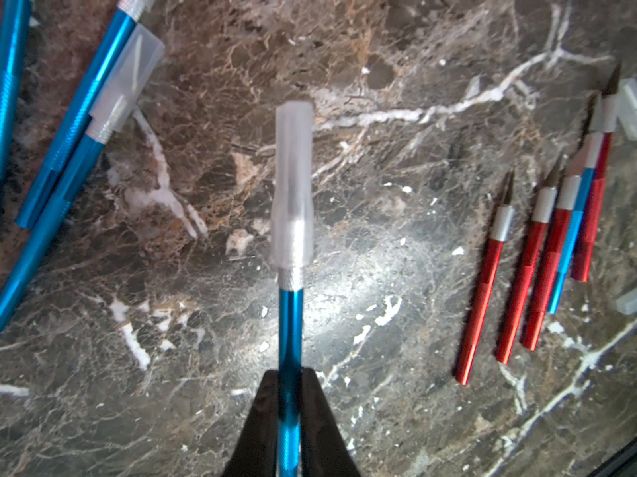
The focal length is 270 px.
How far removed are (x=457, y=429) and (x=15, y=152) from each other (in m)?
0.309

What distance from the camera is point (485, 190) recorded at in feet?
0.596

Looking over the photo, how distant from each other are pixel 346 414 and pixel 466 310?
10.3cm

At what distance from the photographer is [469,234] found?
184mm

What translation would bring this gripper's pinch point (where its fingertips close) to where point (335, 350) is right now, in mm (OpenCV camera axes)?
(21, 17, 74)

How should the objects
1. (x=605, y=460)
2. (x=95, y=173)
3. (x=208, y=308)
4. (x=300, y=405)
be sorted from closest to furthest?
(x=300, y=405) < (x=95, y=173) < (x=208, y=308) < (x=605, y=460)

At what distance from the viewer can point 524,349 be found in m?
0.220

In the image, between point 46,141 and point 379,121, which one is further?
point 379,121

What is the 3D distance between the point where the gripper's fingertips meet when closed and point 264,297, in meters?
0.059

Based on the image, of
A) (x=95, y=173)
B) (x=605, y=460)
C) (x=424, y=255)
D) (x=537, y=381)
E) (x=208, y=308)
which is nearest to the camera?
(x=95, y=173)

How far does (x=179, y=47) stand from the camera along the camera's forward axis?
0.114 metres

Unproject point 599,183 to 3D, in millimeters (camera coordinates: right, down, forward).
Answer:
(184, -35, 199)

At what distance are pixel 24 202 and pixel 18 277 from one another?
3.1 cm

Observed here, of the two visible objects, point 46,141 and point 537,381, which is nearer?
point 46,141

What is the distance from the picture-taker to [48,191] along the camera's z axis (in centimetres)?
10.3

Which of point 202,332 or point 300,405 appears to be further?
point 202,332

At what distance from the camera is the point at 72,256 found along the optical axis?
115mm

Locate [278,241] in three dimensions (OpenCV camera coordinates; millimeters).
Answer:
(-12, 1, 74)

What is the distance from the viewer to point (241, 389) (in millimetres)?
155

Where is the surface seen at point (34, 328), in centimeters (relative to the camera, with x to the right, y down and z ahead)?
(-13.8, 4.1, 11.5)

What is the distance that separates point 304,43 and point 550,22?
152mm

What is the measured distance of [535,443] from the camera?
0.802ft

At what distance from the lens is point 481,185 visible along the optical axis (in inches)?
7.09

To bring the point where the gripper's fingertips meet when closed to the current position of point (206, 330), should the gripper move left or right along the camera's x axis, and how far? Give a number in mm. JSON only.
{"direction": "left", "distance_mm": 51}

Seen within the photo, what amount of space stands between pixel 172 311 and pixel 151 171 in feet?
0.222

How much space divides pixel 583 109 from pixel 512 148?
57 mm

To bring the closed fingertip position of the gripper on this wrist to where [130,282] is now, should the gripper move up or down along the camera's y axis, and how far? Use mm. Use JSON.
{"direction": "up", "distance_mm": 27}
